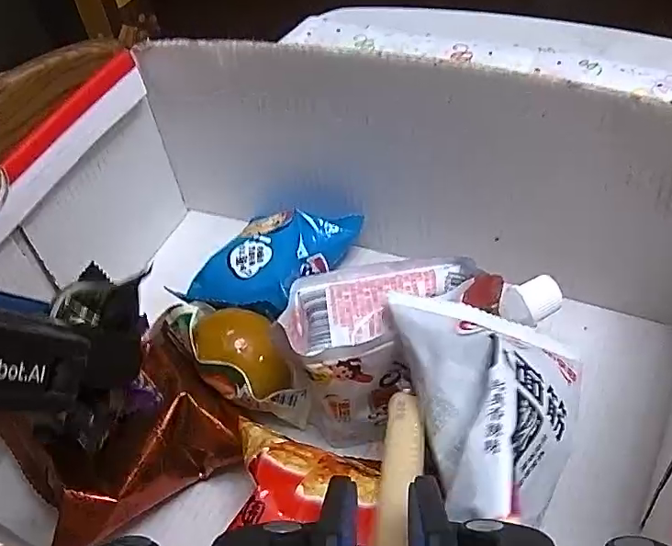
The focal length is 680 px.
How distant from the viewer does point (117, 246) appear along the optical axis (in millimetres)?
335

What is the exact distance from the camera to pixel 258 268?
0.28 metres

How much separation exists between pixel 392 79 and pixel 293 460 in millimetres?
151

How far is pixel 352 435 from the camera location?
0.25 metres

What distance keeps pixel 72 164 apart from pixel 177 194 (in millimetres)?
84

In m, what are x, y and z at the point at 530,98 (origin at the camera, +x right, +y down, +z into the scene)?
(0.070, -0.064, 0.239)

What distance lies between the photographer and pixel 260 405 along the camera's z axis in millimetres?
256

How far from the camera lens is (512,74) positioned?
23.7 cm

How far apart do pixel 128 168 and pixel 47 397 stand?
0.20 meters

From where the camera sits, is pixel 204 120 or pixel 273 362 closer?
pixel 273 362

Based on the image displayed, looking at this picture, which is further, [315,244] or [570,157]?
[315,244]

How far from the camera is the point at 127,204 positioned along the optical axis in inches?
13.17

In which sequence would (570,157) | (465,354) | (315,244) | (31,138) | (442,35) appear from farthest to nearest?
(442,35) → (315,244) → (31,138) → (570,157) → (465,354)

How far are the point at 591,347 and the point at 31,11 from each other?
2065 mm

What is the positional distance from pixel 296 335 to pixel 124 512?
9.5 cm

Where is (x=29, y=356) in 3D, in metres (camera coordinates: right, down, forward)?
(-0.068, 0.017, 0.141)

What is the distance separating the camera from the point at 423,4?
2.07 m

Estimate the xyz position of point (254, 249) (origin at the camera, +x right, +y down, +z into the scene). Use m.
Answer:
(-0.035, -0.010, 0.292)

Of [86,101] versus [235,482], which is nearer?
[235,482]

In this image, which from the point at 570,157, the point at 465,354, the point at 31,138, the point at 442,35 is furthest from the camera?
the point at 442,35

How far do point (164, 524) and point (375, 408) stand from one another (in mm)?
98

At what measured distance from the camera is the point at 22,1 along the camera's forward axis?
182.9 centimetres

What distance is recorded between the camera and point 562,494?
0.774ft
